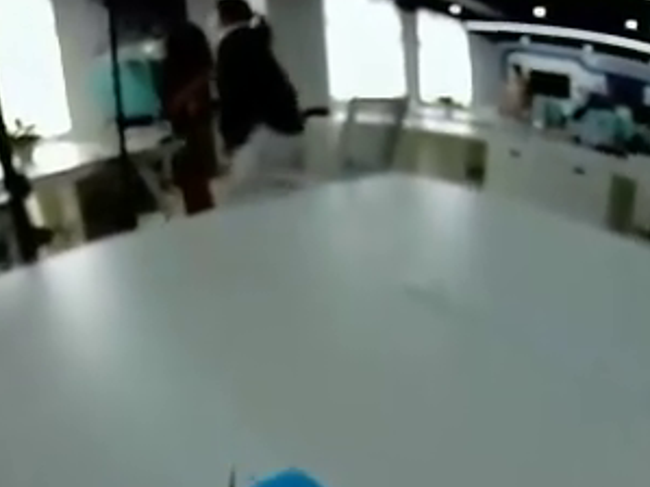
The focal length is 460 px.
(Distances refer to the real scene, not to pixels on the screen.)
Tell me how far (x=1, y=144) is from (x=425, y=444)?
89.4 cm

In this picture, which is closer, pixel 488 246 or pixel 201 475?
pixel 201 475

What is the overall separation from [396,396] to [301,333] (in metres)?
0.12

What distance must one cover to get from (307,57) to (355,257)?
13.006 feet

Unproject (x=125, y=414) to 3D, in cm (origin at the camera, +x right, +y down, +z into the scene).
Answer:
(-14.6, 12.4, 30.0)

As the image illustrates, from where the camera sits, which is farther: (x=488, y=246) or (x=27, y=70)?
(x=27, y=70)

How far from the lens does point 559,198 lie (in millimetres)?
2330

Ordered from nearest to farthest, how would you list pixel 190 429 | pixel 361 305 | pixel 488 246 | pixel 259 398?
1. pixel 190 429
2. pixel 259 398
3. pixel 361 305
4. pixel 488 246

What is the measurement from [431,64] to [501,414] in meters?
6.02

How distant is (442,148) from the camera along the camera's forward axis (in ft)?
11.14

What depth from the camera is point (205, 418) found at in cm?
30.2

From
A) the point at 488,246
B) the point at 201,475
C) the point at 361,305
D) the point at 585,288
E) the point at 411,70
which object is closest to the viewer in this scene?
the point at 201,475

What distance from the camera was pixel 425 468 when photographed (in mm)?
265

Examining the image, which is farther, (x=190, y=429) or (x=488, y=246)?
(x=488, y=246)

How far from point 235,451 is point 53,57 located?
428.2cm

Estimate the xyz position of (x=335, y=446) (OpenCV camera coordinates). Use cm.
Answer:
(1.1, 13.1, 28.2)

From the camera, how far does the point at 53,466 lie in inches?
9.49

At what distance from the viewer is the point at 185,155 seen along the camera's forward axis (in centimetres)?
240.6

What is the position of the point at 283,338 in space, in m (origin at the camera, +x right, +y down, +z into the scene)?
(-0.037, 0.086, 0.414)

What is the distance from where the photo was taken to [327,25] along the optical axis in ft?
15.18

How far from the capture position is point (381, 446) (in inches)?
11.16

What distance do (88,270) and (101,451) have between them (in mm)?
376

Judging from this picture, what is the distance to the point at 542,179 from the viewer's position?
93.64 inches
